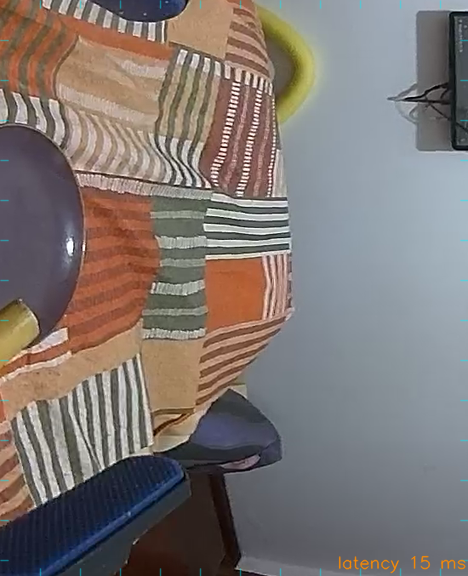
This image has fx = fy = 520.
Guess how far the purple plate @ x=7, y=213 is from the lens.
431 mm

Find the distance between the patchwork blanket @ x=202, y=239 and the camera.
749 mm

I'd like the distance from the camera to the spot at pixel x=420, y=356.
1602 mm

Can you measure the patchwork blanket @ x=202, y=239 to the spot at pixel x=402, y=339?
1059 mm

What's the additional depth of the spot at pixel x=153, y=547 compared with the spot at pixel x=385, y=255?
243 mm

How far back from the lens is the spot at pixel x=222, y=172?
772 mm

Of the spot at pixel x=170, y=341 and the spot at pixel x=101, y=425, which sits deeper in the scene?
The spot at pixel x=170, y=341

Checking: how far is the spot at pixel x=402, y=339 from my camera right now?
1605 mm

